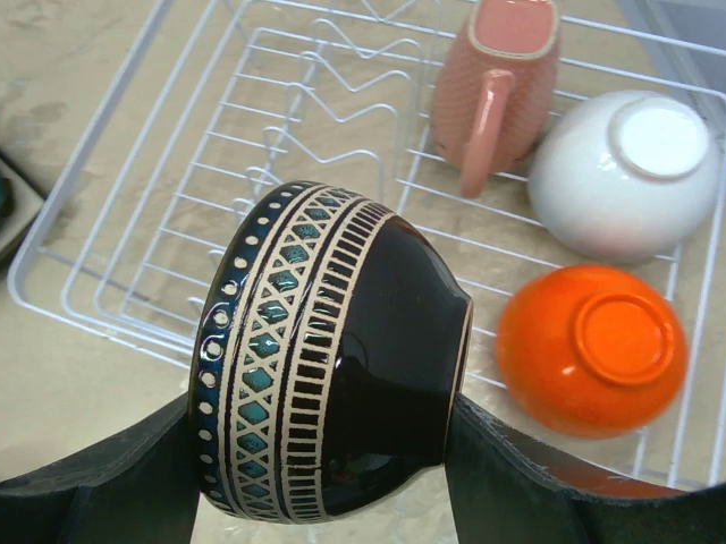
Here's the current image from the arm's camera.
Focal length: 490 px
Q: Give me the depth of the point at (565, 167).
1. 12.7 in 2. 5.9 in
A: 1. 12.7 in
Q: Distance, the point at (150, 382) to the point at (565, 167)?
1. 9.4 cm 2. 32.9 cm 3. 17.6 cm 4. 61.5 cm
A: 2. 32.9 cm
